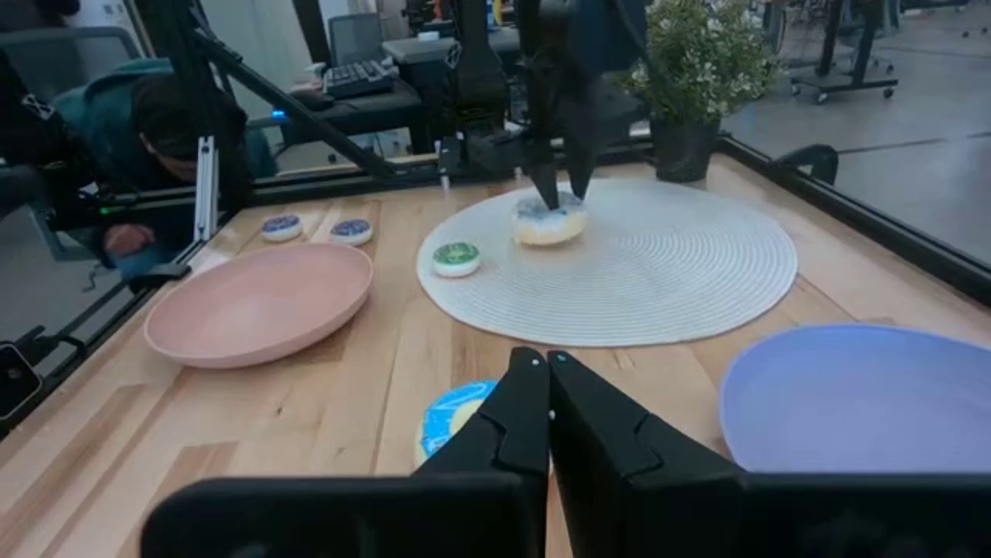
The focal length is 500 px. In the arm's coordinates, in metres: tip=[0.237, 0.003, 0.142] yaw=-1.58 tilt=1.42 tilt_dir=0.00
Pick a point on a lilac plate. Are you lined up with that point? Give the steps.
Lilac plate: at (852, 397)
Where the gripper would land if lowered straight down: below the picture
Gap right in the picture: about 0.197 m
Gap up in the picture: about 0.141 m
Picture right, in the arm's axes = (cos(yaw), sin(yaw)) = (cos(-1.58), sin(-1.58)) = (-0.009, -1.000)
Picture up, in the arm's axes = (-sin(yaw), cos(yaw)) = (1.000, -0.009)
Move = gap right * picture right + gap up * picture up = 0.197 * (-0.009, -1.000) + 0.141 * (1.000, -0.009) = (0.139, -0.198) m
New position = tip + move = (0.237, 0.003) + (0.139, -0.198) = (0.376, -0.195) m
Distance to move = sqrt(0.139^2 + (-0.198)^2) = 0.242 m
Lined up (within 0.02 m)? 0.242 >= 0.02, so no
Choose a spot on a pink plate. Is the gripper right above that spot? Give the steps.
Pink plate: at (253, 310)
Where the gripper would land if lowered straight down: below the picture
Gap right in the picture: about -0.245 m
Gap up in the picture: about 0.309 m
Picture right, in the arm's axes = (cos(yaw), sin(yaw)) = (cos(-1.58), sin(-1.58)) = (-0.009, -1.000)
Picture up, in the arm's axes = (-sin(yaw), cos(yaw)) = (1.000, -0.009)
Move = gap right * picture right + gap up * picture up = -0.245 * (-0.009, -1.000) + 0.309 * (1.000, -0.009) = (0.311, 0.242) m
New position = tip + move = (0.237, 0.003) + (0.311, 0.242) = (0.548, 0.245) m
Distance to move = sqrt(0.311^2 + 0.242^2) = 0.394 m
Lined up (within 0.02 m)? 0.394 >= 0.02, so no
